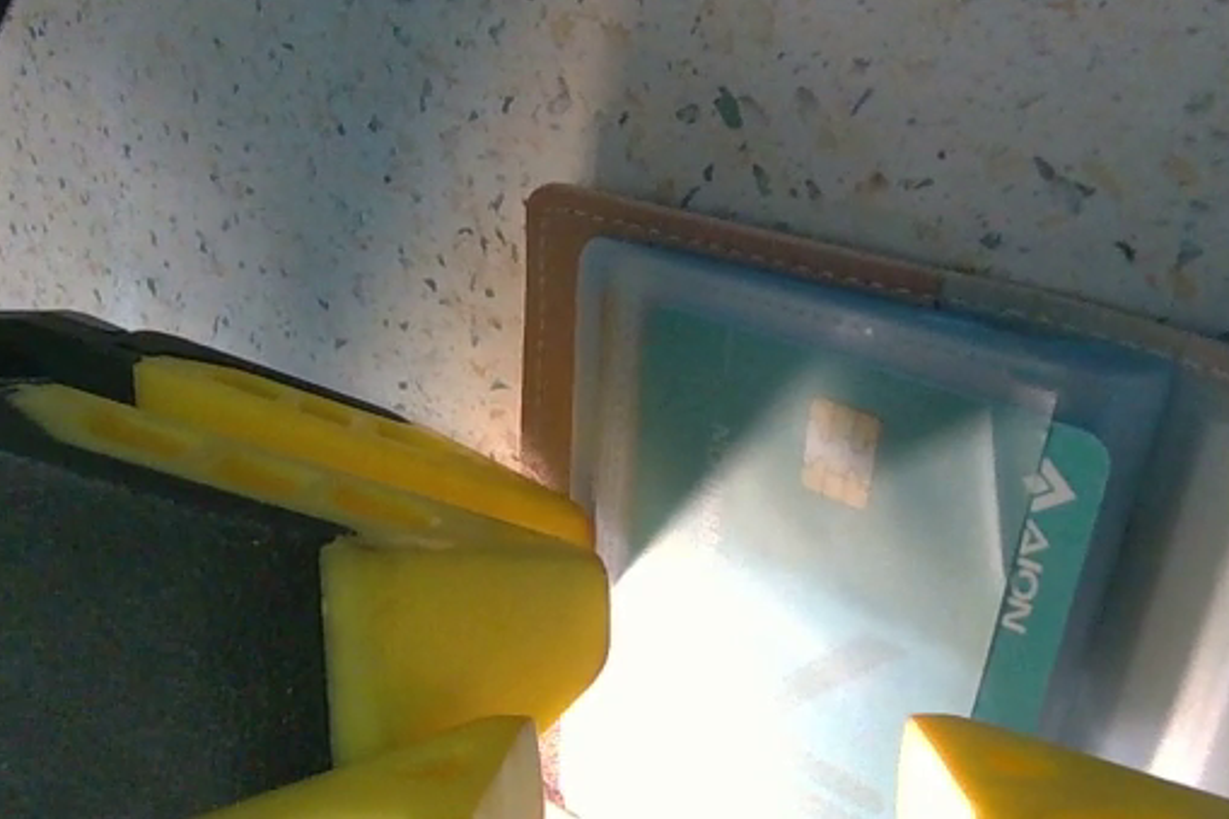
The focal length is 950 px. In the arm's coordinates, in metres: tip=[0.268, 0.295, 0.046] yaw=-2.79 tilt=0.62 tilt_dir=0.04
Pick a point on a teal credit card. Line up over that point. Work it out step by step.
Teal credit card: pixel (822, 530)
Where the gripper would land: (829, 658)
Offset right in the picture ≈ -0.001 m
Offset up in the picture ≈ 0.015 m
Picture right, in the arm's axes = (cos(yaw), sin(yaw)) = (cos(-2.79), sin(-2.79)) = (-0.939, -0.344)
Picture up, in the arm's axes = (-sin(yaw), cos(yaw)) = (0.344, -0.939)
Move = offset right × picture right + offset up × picture up = -0.001 × (-0.939, -0.344) + 0.015 × (0.344, -0.939) = (0.006, -0.014) m
Goal = tip + move = (0.268, 0.295) + (0.006, -0.014) = (0.274, 0.281) m
Distance to move = √(0.006² + (-0.014)²) = 0.015 m
Already lined up (within 0.02 m)? 0.015 < 0.02, so yes
